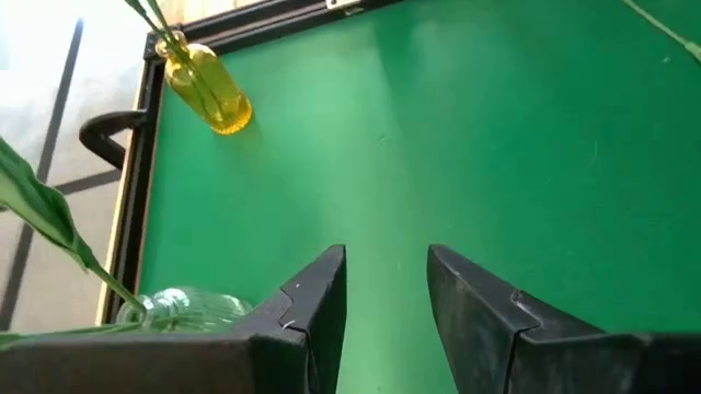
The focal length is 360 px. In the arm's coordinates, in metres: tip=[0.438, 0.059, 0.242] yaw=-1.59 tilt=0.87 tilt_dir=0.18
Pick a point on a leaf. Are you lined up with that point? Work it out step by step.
Leaf: pixel (35, 201)
Spot straight below the gripper: (427, 348)
Error right in the picture ≈ -0.167 m
Error up in the picture ≈ 0.044 m
Picture right, in the arm's axes = (cos(yaw), sin(yaw)) = (cos(-1.59), sin(-1.59)) = (-0.019, -1.000)
Picture up, in the arm's axes = (-sin(yaw), cos(yaw)) = (1.000, -0.019)
Move = error right * picture right + error up * picture up = -0.167 * (-0.019, -1.000) + 0.044 * (1.000, -0.019) = (0.047, 0.166) m
Target = tip + move = (0.438, 0.059) + (0.047, 0.166) = (0.485, 0.225) m
Distance to move = sqrt(0.047^2 + 0.166^2) = 0.173 m
Lined up (within 0.02 m)? 0.173 >= 0.02, so no
